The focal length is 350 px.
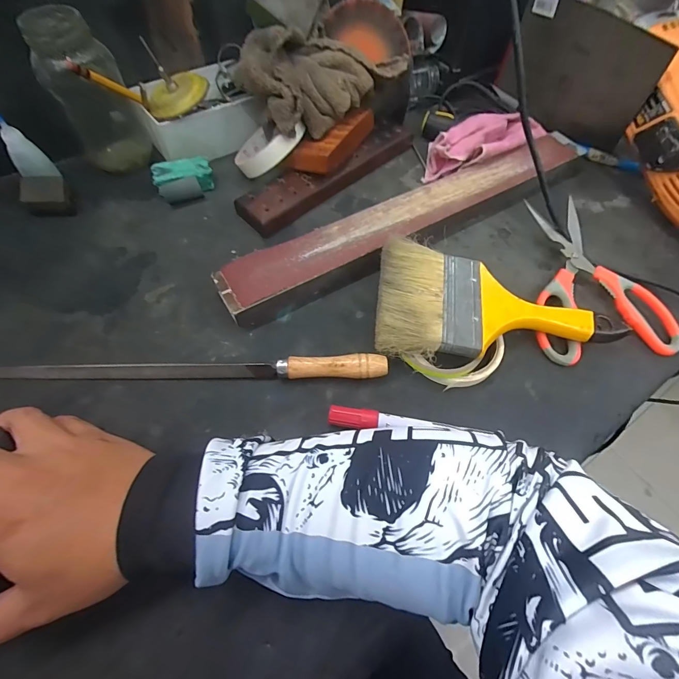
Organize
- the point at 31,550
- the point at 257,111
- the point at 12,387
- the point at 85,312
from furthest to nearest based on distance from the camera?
the point at 257,111
the point at 85,312
the point at 12,387
the point at 31,550

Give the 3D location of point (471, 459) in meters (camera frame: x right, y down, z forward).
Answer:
(0.073, 0.066, 0.194)

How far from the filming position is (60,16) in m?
0.326

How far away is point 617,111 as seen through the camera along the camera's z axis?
1.354 ft

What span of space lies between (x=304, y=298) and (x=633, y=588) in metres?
0.285

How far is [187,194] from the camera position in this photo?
38.1 centimetres

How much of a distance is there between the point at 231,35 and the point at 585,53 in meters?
0.428

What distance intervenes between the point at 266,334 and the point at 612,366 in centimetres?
31.8

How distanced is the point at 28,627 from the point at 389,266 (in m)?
0.326

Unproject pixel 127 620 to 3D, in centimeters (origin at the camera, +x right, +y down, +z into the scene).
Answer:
(-13.1, 17.3, 21.7)

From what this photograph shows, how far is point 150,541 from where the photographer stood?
0.624 ft

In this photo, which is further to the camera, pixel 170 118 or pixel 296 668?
pixel 170 118

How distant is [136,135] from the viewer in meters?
0.425

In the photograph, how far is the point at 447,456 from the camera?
0.643 ft

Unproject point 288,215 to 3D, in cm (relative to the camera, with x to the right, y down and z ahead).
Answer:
(-5.6, -13.6, 38.5)

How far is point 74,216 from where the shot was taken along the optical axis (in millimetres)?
380

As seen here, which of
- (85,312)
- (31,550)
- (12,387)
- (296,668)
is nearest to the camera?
(31,550)

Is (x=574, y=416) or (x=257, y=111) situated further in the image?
(x=257, y=111)

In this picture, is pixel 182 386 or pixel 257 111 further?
pixel 257 111

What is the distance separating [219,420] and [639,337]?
387 millimetres

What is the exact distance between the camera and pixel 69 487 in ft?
0.650

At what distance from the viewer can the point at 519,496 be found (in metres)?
0.180

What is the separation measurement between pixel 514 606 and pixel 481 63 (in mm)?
622
